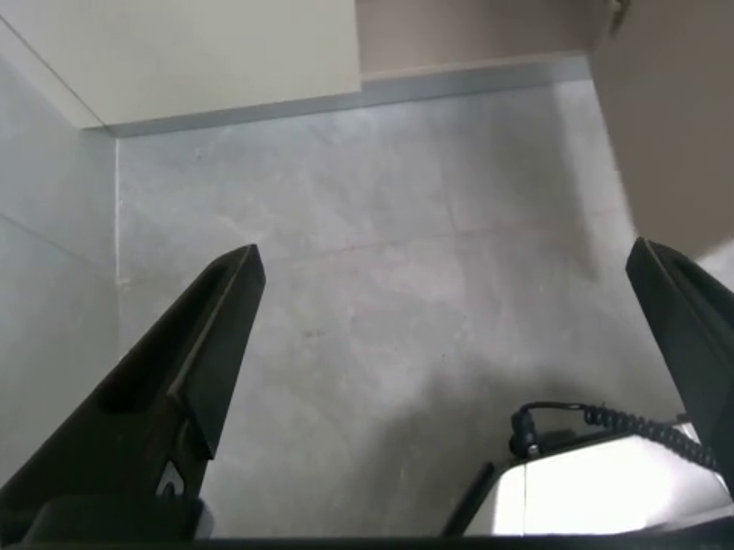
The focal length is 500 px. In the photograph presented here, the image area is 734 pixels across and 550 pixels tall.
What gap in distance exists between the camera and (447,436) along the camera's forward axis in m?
0.74

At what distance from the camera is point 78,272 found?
73.7 cm

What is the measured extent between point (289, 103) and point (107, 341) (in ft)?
1.57

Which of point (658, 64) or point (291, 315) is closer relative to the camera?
point (658, 64)

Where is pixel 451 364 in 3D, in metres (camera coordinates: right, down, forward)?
(0.134, 0.140, 0.773)

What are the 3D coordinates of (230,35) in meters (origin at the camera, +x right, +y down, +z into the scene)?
(-0.171, -0.303, 0.658)

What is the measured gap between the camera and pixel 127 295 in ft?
2.72

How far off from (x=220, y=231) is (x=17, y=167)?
0.28 metres

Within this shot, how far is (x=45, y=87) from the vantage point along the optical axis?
70.1 cm

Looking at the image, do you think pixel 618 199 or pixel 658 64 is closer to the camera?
pixel 658 64

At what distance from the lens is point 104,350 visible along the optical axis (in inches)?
30.39

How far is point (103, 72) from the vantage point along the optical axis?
0.69 meters

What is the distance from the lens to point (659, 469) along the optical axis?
19.10 inches

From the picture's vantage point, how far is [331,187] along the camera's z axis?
2.866ft

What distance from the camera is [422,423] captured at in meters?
0.75

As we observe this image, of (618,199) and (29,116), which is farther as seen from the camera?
(618,199)

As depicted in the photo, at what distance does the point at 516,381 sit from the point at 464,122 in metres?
0.47

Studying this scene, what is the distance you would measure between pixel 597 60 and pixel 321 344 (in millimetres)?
622

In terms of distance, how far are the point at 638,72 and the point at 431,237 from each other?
0.39 metres

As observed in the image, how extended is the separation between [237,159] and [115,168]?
0.654 ft

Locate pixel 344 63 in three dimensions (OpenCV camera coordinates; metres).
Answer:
(-0.030, -0.306, 0.735)
